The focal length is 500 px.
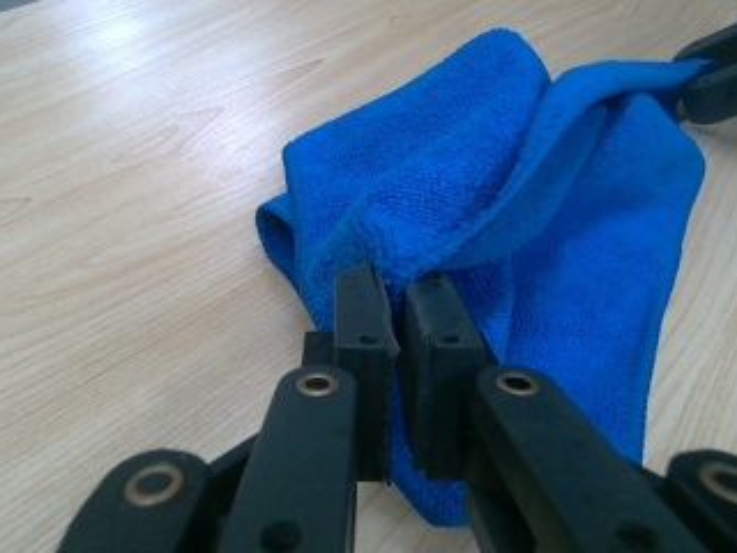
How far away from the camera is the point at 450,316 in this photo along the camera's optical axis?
89 mm

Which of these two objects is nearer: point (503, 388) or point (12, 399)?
point (503, 388)

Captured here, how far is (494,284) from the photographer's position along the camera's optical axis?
13.8 cm

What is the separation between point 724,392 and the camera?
167 mm

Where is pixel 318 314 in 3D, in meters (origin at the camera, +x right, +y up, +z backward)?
(-0.015, -0.011, -0.147)

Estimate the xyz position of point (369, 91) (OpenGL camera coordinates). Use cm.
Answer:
(0.0, 10.0, -26.9)

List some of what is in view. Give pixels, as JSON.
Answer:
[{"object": "cloth", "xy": [491, 197]}]

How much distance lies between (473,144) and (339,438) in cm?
11.5

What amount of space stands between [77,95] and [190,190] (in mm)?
103

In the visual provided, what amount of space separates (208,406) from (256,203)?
91 mm

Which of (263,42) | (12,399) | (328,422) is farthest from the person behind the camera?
(263,42)

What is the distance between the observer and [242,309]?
0.173m

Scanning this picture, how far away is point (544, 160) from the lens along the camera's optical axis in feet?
0.491

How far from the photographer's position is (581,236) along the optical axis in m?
0.192

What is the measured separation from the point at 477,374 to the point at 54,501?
12.2cm

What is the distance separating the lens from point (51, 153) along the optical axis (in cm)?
21.9

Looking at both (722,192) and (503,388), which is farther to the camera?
(722,192)

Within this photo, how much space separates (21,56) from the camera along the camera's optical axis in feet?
0.891
